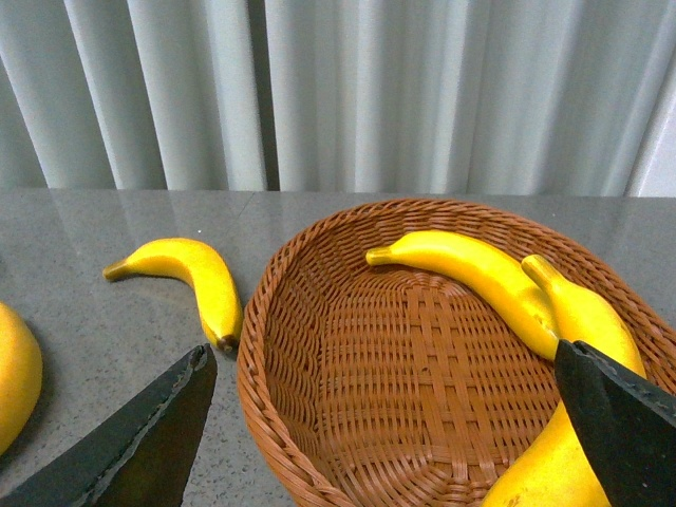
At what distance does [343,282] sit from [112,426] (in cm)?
31.7

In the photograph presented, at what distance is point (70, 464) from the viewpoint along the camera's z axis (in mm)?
63

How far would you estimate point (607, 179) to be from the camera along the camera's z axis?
611 millimetres

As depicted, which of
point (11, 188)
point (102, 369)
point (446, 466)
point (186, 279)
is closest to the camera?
point (446, 466)

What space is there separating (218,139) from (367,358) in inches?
17.88

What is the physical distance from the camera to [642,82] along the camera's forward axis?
540 millimetres

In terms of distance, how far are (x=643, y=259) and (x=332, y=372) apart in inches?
14.66

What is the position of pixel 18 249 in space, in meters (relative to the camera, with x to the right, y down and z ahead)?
(-0.369, -0.010, 0.480)

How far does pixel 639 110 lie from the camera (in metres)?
0.56

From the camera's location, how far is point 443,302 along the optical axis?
0.36 m

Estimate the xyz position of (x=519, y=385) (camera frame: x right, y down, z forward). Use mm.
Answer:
(121, 85, 281)

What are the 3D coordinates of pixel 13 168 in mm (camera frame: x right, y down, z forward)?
(-513, -142, 656)

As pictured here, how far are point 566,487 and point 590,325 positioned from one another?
110mm

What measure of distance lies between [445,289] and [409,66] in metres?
0.34

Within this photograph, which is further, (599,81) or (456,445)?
(599,81)

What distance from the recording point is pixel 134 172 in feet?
2.08

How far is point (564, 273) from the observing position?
0.34 m

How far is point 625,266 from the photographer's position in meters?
0.43

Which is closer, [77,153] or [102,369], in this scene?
[102,369]

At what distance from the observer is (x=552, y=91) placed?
552 millimetres

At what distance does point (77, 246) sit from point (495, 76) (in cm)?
57.1

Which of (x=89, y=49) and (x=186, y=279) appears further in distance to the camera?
(x=89, y=49)

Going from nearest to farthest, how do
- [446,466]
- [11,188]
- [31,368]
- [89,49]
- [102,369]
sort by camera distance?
[446,466], [31,368], [102,369], [89,49], [11,188]
